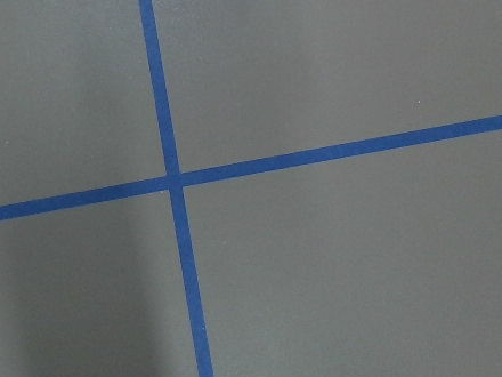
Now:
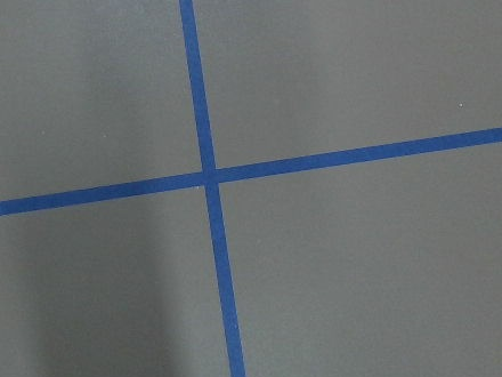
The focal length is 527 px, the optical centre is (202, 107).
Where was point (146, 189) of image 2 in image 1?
[111, 195]
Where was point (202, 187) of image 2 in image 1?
[166, 192]
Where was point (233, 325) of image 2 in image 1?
[200, 327]
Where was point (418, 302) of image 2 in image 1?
[382, 298]
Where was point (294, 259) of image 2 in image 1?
[260, 260]
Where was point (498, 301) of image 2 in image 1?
[461, 294]
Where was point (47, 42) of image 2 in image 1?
[9, 52]
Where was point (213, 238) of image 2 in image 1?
[179, 241]
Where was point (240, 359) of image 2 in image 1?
[208, 361]
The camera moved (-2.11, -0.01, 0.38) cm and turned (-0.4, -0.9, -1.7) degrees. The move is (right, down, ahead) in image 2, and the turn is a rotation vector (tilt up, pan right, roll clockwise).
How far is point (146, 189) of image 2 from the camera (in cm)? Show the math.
In image 1: (111, 195)
Lens distortion: small
Corrected for the turn = (111, 195) rotated by (0.4, 0.9, 1.7) degrees = (117, 188)
Parallax in x = 117 - 146 = -29 px
Pixels from centre = 117 - 202 = -85 px
Depth = (focal length * move right - pixels from centre * move ahead) / parallax = (527 * (-2.11) - (-85) * 0.38) / (-29) = (-1111.97 - (-32.3)) / (-29) = -1079.67 / (-29) = 37.2 cm
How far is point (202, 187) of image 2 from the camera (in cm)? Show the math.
In image 1: (166, 192)
Lens distortion: small
Corrected for the turn = (166, 192) rotated by (0.4, 0.9, 1.7) degrees = (172, 187)
Parallax in x = 172 - 202 = -30 px
Pixels from centre = 172 - 202 = -30 px
Depth = (focal length * move right - pixels from centre * move ahead) / parallax = (527 * (-2.11) - (-30) * 0.38) / (-30) = (-1111.97 - (-11.4)) / (-30) = -1100.57 / (-30) = 36.7 cm
